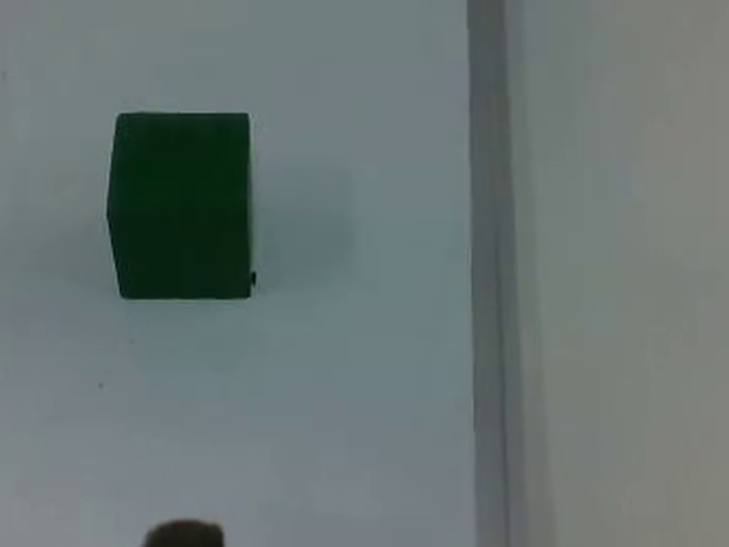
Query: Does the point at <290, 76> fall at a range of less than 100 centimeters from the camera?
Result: Yes.
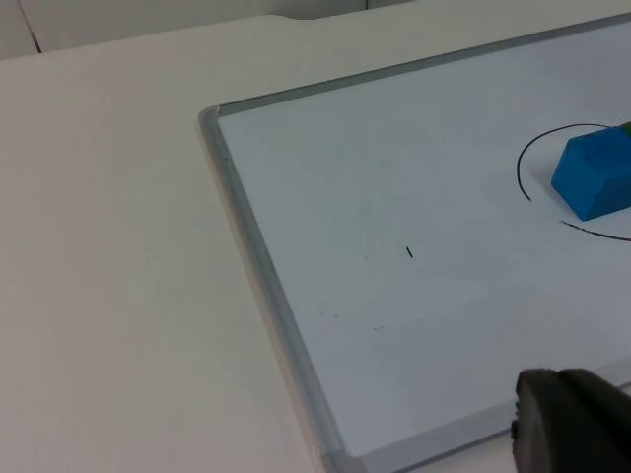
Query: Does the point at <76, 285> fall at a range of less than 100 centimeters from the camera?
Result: Yes.
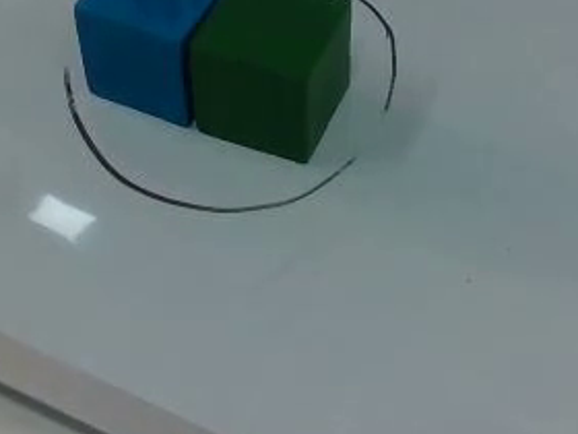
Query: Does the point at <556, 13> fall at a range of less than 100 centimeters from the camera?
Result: Yes.
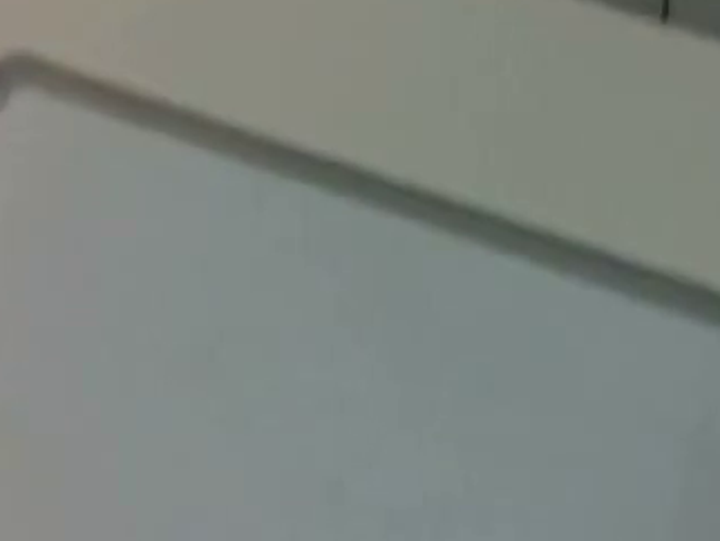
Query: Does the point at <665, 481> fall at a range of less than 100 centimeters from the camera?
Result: Yes.
